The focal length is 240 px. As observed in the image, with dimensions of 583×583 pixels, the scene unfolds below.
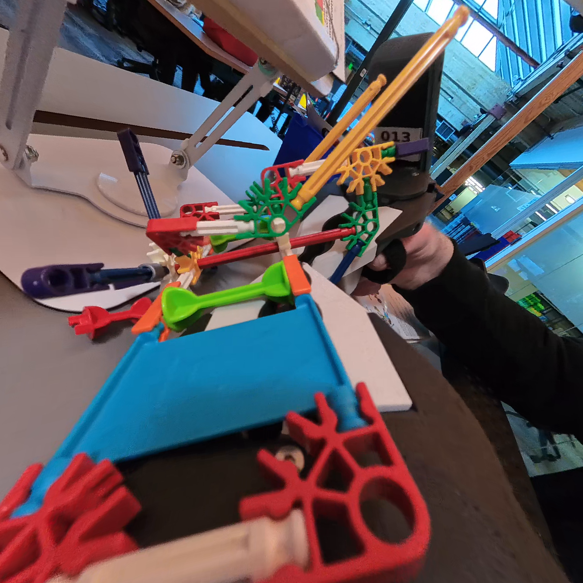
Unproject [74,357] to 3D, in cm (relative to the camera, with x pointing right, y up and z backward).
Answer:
(-11.3, -3.5, -12.8)

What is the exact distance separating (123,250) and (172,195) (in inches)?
3.50

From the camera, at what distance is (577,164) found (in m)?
3.663

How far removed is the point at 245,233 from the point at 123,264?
109mm

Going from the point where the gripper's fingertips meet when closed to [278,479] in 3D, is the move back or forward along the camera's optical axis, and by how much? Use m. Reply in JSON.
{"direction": "back", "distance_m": 0.106}

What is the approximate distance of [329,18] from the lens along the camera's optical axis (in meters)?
0.227

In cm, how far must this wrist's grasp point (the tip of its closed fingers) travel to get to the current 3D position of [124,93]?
40.2

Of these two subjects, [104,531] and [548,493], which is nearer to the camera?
[104,531]

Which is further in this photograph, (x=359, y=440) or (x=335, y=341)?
(x=335, y=341)

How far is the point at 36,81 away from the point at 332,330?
0.604ft

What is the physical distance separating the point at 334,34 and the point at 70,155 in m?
0.270

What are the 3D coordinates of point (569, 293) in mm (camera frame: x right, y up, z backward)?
(2635, -22, -2321)

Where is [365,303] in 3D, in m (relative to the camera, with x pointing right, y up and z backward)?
(0.099, -0.017, -0.329)

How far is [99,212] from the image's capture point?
189 mm

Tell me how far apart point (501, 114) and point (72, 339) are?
733.0 centimetres

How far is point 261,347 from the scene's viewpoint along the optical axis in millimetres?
73

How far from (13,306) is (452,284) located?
341 mm

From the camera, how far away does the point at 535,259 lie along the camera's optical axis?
9.985ft

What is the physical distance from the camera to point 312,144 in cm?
43.9

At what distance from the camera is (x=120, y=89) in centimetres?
34.3

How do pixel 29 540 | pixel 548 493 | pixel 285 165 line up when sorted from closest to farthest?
pixel 29 540 → pixel 285 165 → pixel 548 493

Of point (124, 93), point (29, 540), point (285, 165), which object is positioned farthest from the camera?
point (124, 93)

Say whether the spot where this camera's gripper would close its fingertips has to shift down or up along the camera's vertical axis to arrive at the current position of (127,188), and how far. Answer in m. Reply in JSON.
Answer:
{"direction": "up", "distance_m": 0.074}

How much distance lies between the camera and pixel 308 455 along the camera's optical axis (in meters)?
0.050

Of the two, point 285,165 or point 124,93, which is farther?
point 124,93

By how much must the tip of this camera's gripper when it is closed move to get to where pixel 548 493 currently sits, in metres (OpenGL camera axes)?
(0.284, -0.239, -0.119)

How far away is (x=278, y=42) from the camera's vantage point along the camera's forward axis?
15.5 cm
